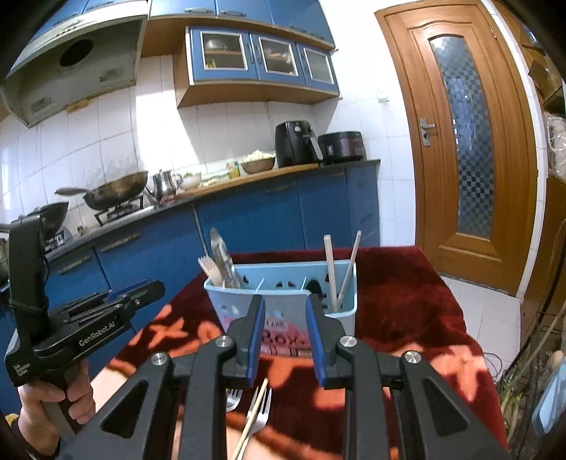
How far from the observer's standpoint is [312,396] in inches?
7.83

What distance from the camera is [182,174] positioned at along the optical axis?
3.512ft

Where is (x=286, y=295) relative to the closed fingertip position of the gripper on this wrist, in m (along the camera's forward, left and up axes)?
(0.096, -0.002, -0.016)

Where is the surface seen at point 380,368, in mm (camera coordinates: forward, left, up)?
(67, -37, -47)

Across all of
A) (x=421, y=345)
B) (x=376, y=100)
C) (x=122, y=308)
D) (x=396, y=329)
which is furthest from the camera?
(x=376, y=100)

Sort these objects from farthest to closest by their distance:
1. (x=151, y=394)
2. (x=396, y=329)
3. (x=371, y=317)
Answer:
1. (x=371, y=317)
2. (x=396, y=329)
3. (x=151, y=394)

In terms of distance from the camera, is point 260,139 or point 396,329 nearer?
point 396,329

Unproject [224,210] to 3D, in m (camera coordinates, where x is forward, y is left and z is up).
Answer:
(0.758, 0.214, 0.129)

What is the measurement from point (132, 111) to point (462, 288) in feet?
7.313

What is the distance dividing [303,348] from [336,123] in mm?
1648

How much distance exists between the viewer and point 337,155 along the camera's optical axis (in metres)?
1.282

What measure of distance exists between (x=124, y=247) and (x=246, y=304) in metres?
0.560

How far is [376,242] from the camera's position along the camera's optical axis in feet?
5.019

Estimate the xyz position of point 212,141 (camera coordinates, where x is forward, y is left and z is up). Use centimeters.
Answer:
(113.4, 42.0, 61.9)

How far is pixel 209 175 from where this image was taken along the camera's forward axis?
1.156 meters

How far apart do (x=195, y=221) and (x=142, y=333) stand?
0.444 meters

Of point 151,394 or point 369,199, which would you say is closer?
point 151,394

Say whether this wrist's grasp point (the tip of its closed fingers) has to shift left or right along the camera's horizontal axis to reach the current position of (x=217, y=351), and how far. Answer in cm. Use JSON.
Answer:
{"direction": "left", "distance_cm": 2.5}

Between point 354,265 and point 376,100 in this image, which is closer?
point 354,265

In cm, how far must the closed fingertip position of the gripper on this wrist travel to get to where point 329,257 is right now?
14.6

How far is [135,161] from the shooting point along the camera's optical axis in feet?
2.909

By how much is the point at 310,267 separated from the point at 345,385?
8.38 inches

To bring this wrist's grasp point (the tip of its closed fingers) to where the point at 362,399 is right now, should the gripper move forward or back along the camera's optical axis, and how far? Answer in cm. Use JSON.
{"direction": "back", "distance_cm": 7.9}

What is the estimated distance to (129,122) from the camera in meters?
0.804

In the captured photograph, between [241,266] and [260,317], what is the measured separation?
0.711 feet

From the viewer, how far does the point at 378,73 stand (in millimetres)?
1001

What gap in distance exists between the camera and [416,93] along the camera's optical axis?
89.3 cm
